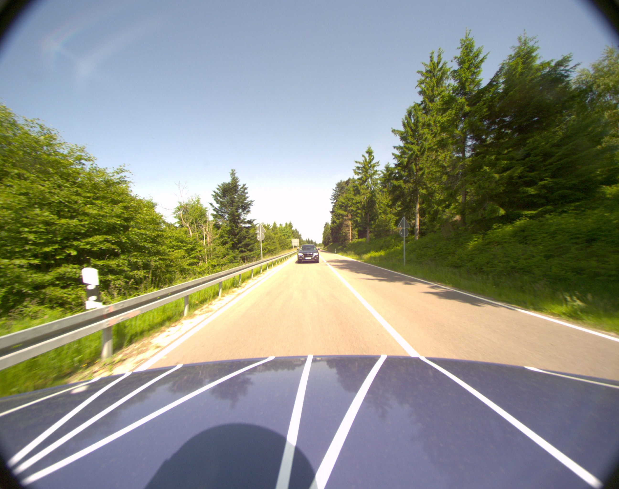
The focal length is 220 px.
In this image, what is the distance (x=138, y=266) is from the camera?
7.98 meters

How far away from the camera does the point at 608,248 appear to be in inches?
274

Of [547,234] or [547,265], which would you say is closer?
[547,265]

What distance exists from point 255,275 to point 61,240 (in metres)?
7.44

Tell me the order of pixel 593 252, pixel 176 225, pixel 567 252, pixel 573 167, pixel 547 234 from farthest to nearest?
pixel 176 225 > pixel 573 167 > pixel 547 234 > pixel 567 252 > pixel 593 252

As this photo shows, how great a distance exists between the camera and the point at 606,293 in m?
5.97

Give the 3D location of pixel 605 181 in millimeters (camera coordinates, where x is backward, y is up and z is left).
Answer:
(-10749, 3232, -14550)

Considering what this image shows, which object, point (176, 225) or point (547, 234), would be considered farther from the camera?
point (176, 225)

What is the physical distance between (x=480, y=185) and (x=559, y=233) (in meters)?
4.31

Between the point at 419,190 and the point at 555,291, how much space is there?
19.8 metres

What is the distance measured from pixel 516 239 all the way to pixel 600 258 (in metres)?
3.63

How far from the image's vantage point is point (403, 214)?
26930 mm

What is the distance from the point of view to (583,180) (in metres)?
10.4

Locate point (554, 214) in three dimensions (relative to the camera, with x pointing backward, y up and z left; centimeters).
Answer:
(-1114, 165, -1250)

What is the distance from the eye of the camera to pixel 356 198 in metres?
39.5

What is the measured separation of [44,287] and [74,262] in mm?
2223

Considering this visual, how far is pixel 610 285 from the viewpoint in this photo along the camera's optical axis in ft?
20.2

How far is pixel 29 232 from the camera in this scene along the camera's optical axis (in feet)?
18.0

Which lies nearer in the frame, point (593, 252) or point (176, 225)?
point (593, 252)

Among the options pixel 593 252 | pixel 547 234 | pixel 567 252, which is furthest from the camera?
pixel 547 234

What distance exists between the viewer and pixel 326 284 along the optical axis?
935cm

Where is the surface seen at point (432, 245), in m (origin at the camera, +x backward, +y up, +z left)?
(-16.99, 0.14, -9.51)

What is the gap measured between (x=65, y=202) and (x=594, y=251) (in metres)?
16.2
